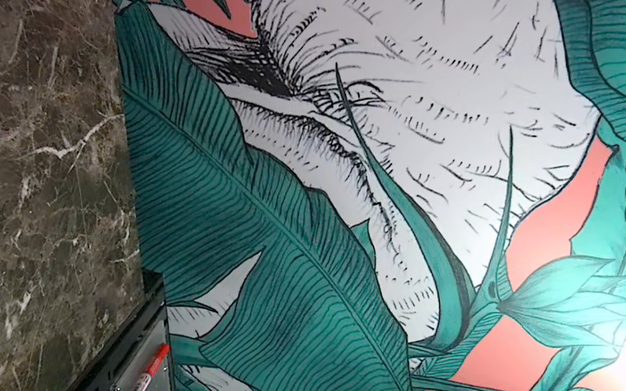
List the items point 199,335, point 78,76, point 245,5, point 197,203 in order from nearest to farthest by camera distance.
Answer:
1. point 78,76
2. point 245,5
3. point 197,203
4. point 199,335

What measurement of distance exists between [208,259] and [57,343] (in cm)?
30.0

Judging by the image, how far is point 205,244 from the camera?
74.7 centimetres

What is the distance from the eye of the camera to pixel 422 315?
0.755 metres

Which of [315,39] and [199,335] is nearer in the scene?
[315,39]

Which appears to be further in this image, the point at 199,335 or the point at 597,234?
the point at 199,335

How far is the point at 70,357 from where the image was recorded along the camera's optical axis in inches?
19.33

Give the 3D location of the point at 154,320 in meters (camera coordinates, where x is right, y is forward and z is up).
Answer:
(-0.237, 0.720, -0.175)

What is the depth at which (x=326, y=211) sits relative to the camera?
72.5cm

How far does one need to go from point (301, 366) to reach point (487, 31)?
516 millimetres

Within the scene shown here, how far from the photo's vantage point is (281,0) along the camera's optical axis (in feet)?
2.199

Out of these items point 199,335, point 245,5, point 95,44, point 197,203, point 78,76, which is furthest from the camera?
point 199,335

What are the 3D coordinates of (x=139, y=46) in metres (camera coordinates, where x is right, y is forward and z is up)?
(-0.235, 0.686, 0.183)

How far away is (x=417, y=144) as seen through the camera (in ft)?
2.294

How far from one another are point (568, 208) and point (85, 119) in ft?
2.026

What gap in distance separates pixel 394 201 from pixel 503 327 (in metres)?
0.247

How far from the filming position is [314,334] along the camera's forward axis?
2.532 feet

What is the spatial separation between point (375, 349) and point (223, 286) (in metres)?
0.253

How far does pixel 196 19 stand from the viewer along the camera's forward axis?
0.678 metres

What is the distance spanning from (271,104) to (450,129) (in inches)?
9.47

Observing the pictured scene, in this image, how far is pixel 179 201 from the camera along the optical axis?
2.402ft

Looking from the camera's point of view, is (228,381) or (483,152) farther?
(228,381)

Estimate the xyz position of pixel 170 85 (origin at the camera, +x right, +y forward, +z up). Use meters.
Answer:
(-0.197, 0.696, 0.137)
